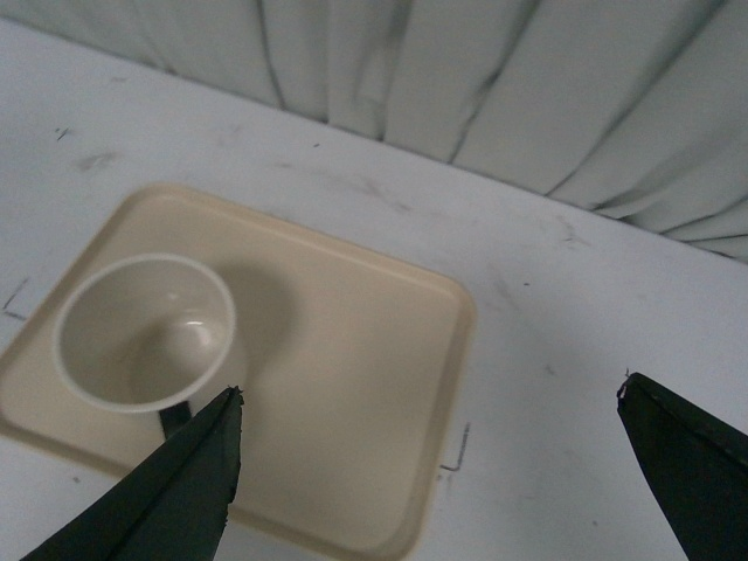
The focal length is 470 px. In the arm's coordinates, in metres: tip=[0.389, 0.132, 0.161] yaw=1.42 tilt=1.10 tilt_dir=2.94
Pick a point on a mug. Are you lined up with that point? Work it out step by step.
Mug: at (144, 333)
Spot straight below the gripper: (340, 519)
Gap right in the image ≈ -0.147 m
Gap up in the image ≈ 0.112 m
Image right, in the arm's axes = (cos(yaw), sin(yaw)) = (cos(1.42), sin(1.42)) = (0.150, 0.989)
Image up, in the arm's axes = (-sin(yaw), cos(yaw)) = (-0.989, 0.150)
Move = gap right × image right + gap up × image up = -0.147 × (0.150, 0.989) + 0.112 × (-0.989, 0.150) = (-0.133, -0.129) m
Target = tip + move = (0.389, 0.132) + (-0.133, -0.129) = (0.256, 0.003) m
Distance to move = √((-0.133)² + (-0.129)²) = 0.185 m
Lined up (within 0.02 m)? 0.185 ≥ 0.02, so no
